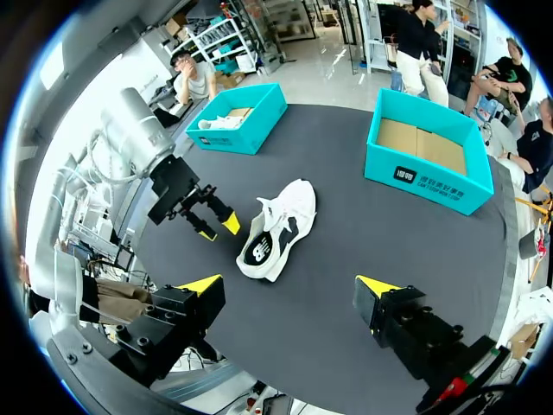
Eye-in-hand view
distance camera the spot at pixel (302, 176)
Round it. Maybe 55cm.
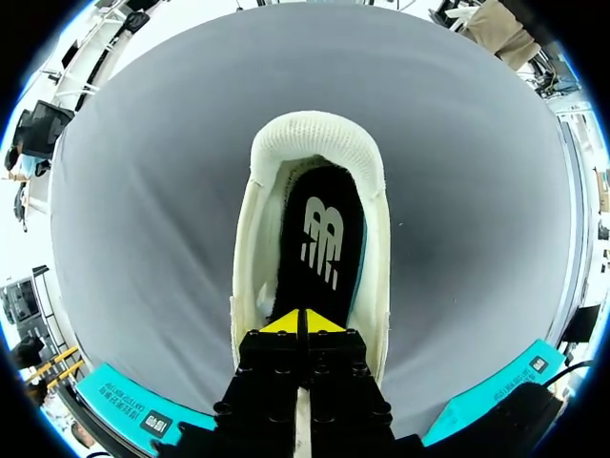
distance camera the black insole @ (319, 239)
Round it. Maybe 12cm.
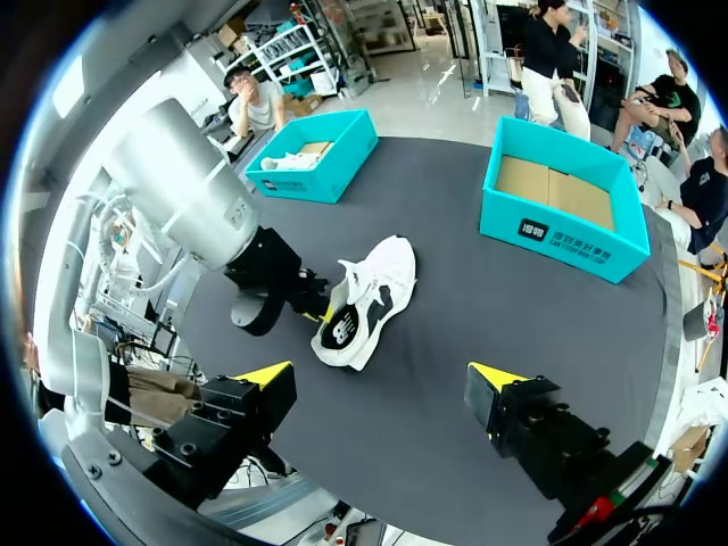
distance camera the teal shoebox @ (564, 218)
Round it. Maybe 31cm.
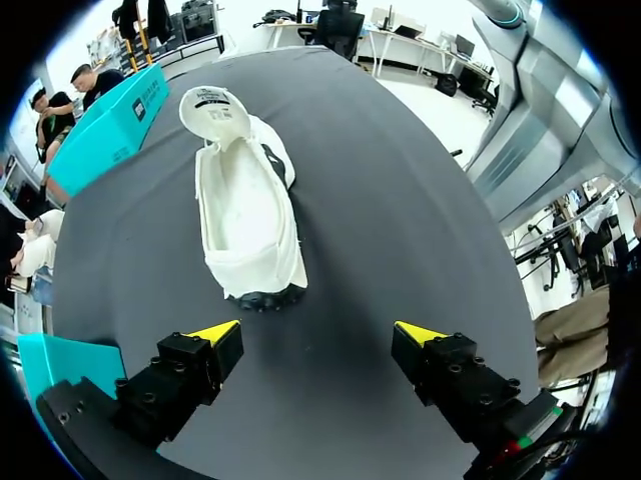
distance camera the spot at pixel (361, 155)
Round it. Maybe 32cm.
